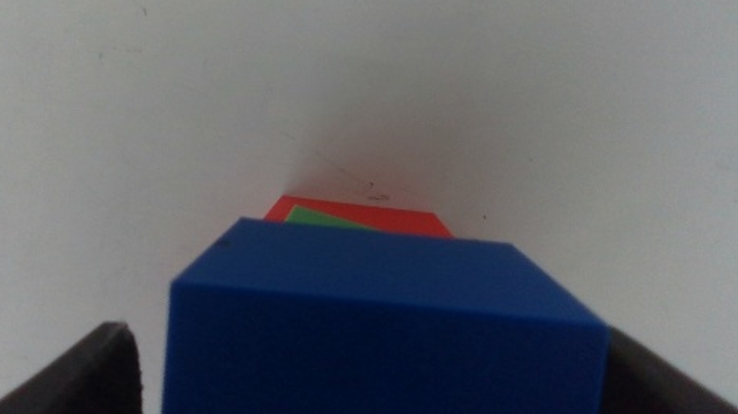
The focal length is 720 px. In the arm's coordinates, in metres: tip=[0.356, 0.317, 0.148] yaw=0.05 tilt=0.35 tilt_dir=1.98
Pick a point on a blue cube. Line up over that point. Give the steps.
Blue cube: pixel (381, 351)
Going straight down, the gripper lands at: (353, 375)
Gap right in the picture ≈ 0.006 m
Gap up in the picture ≈ 0.012 m
Picture right, in the arm's axes = (cos(yaw), sin(yaw)) = (cos(0.05), sin(0.05)) = (0.999, 0.050)
Picture up, in the arm's axes = (-sin(yaw), cos(yaw)) = (-0.050, 0.999)
Move = gap right × picture right + gap up × picture up = 0.006 × (0.999, 0.050) + 0.012 × (-0.050, 0.999) = (0.005, 0.012) m
New position = tip + move = (0.356, 0.317) + (0.005, 0.012) = (0.361, 0.329) m
Length of the move = √(0.005² + 0.012²) = 0.013 m
Already lined up (within 0.02 m)? 0.013 < 0.02, so yes
